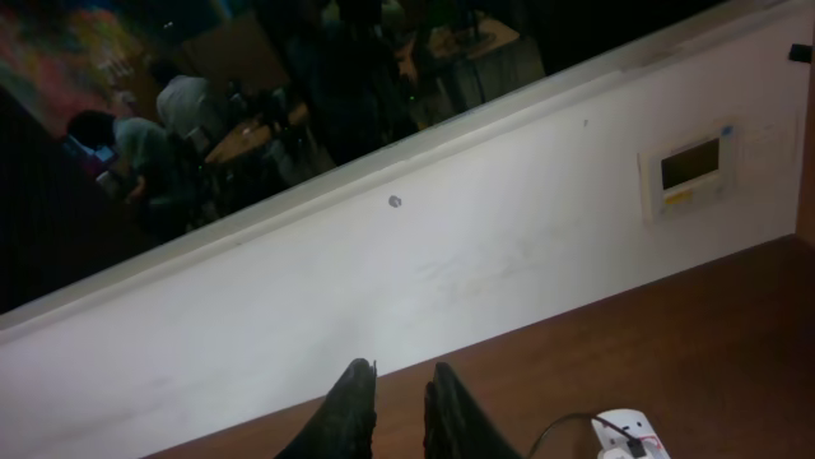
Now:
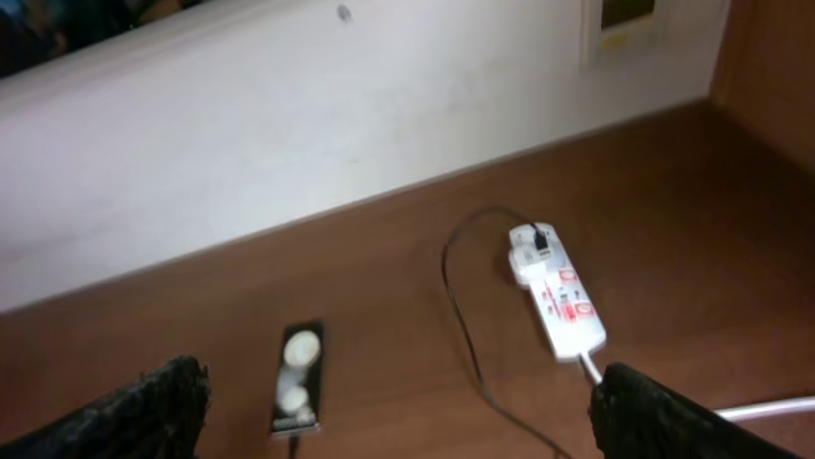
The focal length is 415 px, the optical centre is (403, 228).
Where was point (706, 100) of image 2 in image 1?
[793, 237]
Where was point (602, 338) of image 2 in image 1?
out of view
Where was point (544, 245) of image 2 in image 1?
[641, 453]
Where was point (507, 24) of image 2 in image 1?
[561, 194]
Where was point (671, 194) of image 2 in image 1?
[786, 369]
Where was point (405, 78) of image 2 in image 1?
[459, 251]
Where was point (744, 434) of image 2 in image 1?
on the gripper
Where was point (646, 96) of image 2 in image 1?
[722, 241]
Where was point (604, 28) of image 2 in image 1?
[666, 189]
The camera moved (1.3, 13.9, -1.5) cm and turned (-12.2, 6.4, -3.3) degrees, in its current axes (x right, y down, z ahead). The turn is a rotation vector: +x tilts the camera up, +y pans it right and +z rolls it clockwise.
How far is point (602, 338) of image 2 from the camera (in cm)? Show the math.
In image 1: out of view, so can't triangulate
Depth ~ 49.1 cm
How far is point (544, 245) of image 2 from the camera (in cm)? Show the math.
In image 1: (641, 453)
Lens distortion: small
Without the rotation = (641, 453) rotated by (12.2, -6.4, 3.3) degrees = (557, 351)
Parallax in y = 351 - 245 = 106 px
Pixels from centre = 351 - 228 = 123 px
Depth = (focal length * move down - pixels from centre * move ahead) / parallax = (415 * 13.9 - 123 * (-1.5)) / 106 = (5768.5 - (-184.5)) / 106 = 5953 / 106 = 56.2 cm
